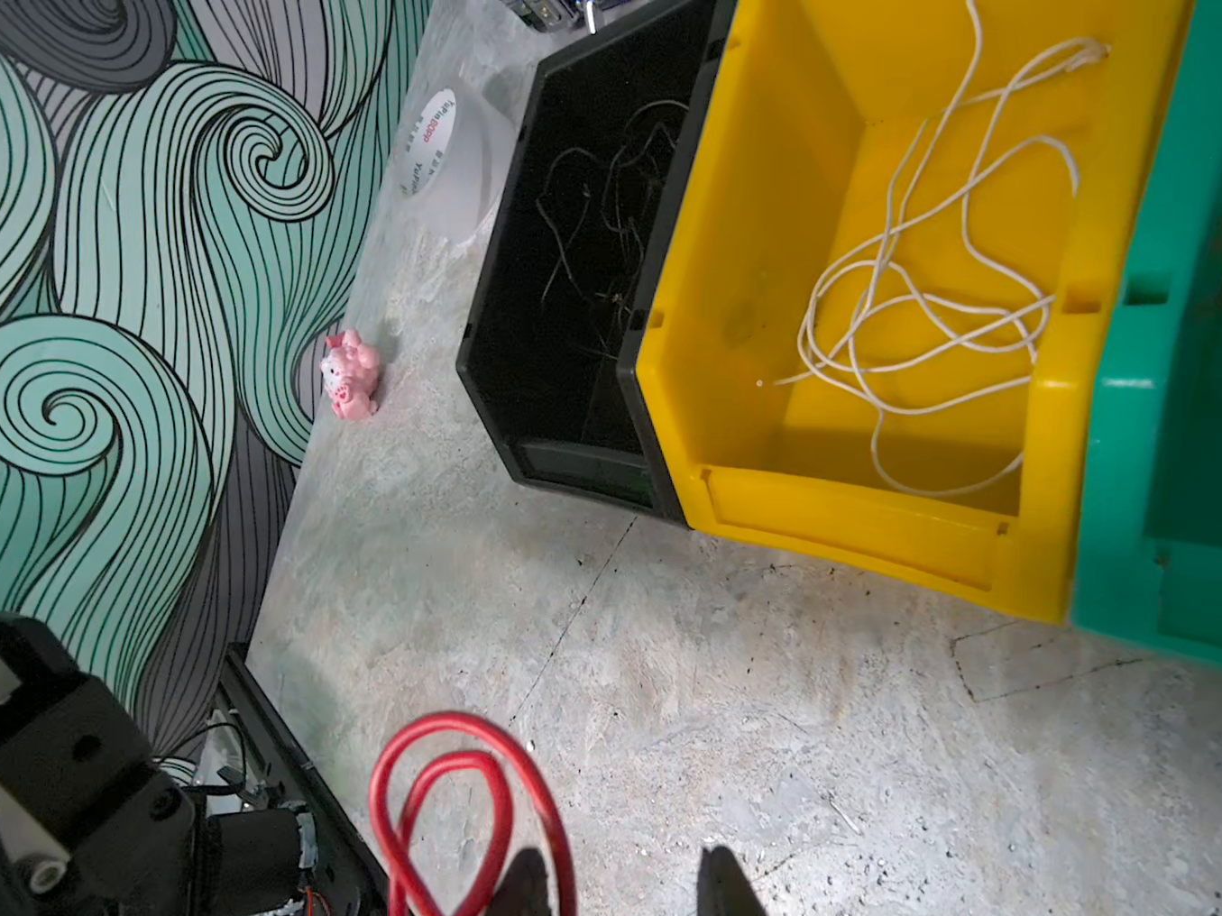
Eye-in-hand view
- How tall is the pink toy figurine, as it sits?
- 4.0 centimeters
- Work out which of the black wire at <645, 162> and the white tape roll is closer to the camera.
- The black wire
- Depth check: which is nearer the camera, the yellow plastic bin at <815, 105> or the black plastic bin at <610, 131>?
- The yellow plastic bin
